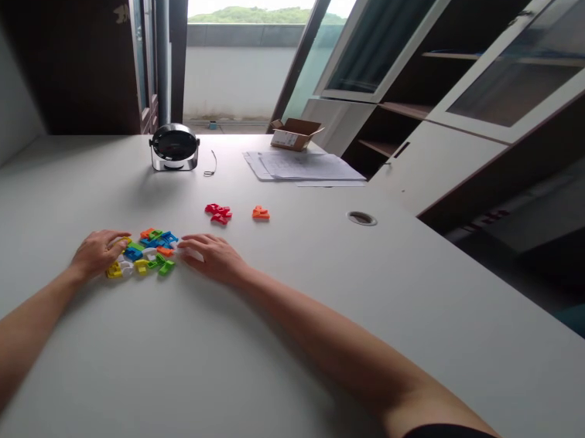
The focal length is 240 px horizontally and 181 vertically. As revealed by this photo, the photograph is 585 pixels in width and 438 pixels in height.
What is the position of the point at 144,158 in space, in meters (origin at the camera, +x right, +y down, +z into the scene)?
(-0.477, -0.282, 0.721)

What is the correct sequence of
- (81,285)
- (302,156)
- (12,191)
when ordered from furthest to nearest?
(302,156) → (12,191) → (81,285)

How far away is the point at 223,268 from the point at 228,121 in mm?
3042

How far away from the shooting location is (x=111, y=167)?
62.5cm

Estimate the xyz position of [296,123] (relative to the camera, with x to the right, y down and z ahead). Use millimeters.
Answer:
(22, -473, 975)

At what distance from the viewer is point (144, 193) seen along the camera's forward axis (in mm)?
577

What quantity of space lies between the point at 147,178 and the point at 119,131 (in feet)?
1.603

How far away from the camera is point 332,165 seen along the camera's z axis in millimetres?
982

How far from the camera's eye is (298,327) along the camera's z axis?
1.287ft

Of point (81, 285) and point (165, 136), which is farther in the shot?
point (165, 136)

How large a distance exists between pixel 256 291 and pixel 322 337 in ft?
0.335

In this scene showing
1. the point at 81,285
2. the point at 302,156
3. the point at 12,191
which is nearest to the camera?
the point at 81,285

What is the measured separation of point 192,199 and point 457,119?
162.2 cm

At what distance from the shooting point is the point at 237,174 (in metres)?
0.790

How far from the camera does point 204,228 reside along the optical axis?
1.806 ft

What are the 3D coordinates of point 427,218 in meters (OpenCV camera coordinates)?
(0.677, -0.020, 1.856)

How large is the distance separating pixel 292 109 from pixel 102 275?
7.939 feet

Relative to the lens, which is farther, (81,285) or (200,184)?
(200,184)

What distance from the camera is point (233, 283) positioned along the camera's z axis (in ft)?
1.368

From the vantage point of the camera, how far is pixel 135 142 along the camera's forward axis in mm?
813

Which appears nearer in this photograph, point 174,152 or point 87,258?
point 87,258

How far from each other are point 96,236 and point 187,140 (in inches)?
17.88

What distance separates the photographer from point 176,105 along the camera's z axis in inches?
64.34
